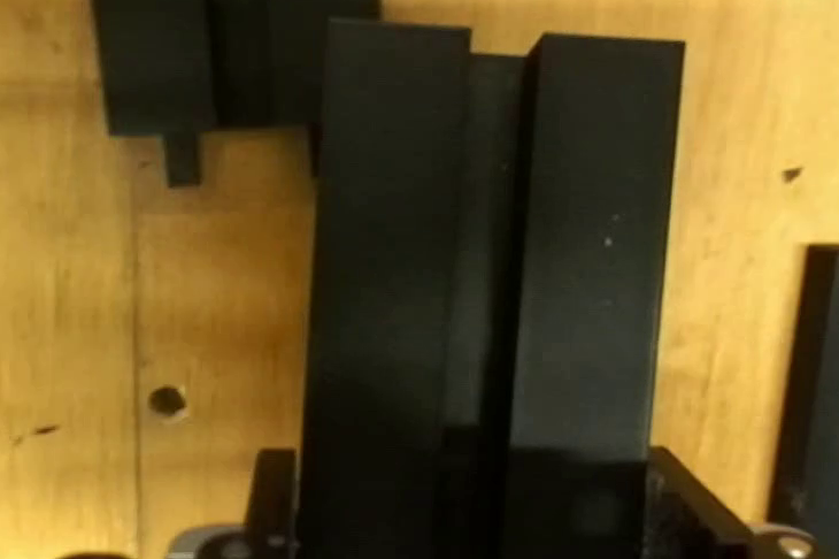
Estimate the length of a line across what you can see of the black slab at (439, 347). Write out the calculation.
Real size ~ 6.2 cm
Opposite edges: (310, 339), (653, 361)
Size in the image = sqrt((653 - 310)**2 + (361 - 339)**2) = 344 px
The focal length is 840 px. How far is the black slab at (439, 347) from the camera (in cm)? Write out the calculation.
Distance = focal length * real size / size in the image = 840 * 6.2 / 344 = 15.1 cm
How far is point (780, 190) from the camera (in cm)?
20.8
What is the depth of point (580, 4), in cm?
19.8
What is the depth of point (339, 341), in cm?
14.4
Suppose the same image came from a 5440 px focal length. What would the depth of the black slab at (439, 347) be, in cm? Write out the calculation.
Distance = focal length * real size / size in the image = 5440 * 6.2 / 344 = 98.0 cm
